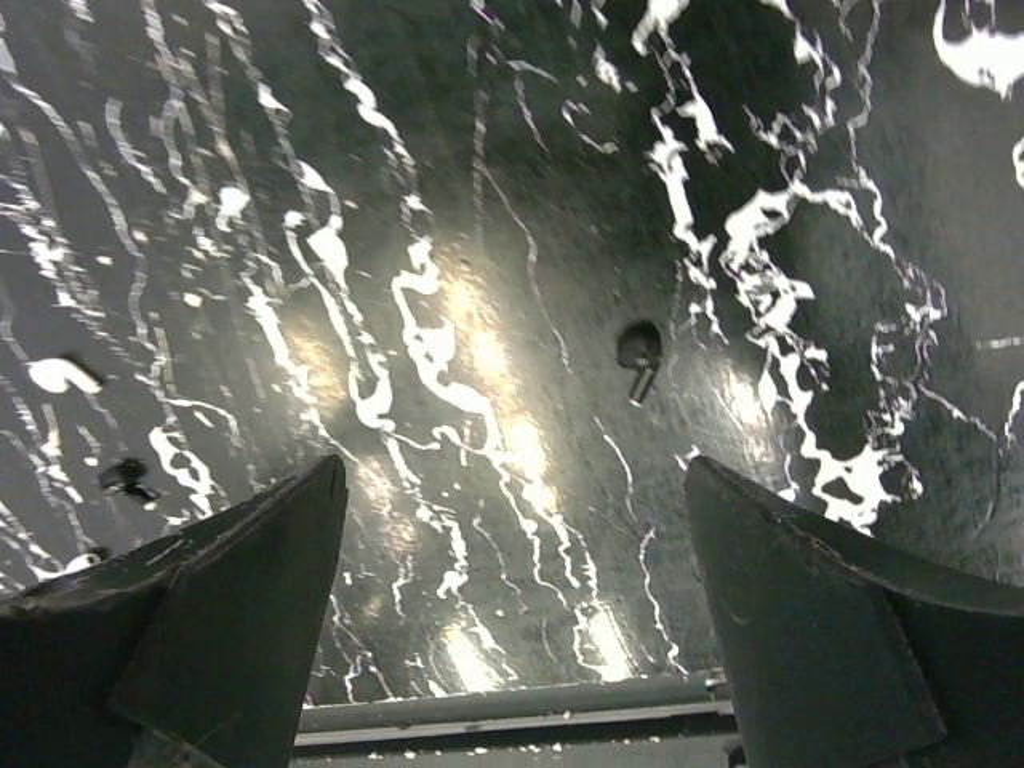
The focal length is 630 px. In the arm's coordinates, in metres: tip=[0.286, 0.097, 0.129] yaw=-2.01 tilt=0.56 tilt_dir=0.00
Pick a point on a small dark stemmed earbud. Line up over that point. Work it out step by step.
Small dark stemmed earbud: at (640, 349)
Spot straight below the gripper: (590, 334)
Error right in the image ≈ 0.020 m
Error up in the image ≈ -0.005 m
Image right, in the arm's axes = (cos(yaw), sin(yaw)) = (cos(-2.01), sin(-2.01)) = (-0.425, -0.905)
Image up, in the arm's axes = (-sin(yaw), cos(yaw)) = (0.905, -0.425)
Move = error right × image right + error up × image up = 0.020 × (-0.425, -0.905) + (-0.005) × (0.905, -0.425) = (-0.013, -0.016) m
Goal = tip + move = (0.286, 0.097) + (-0.013, -0.016) = (0.273, 0.081) m
Distance to move = √((-0.013)² + (-0.016)²) = 0.021 m
Lined up before the move (within 0.02 m)? 0.021 ≥ 0.02, so no
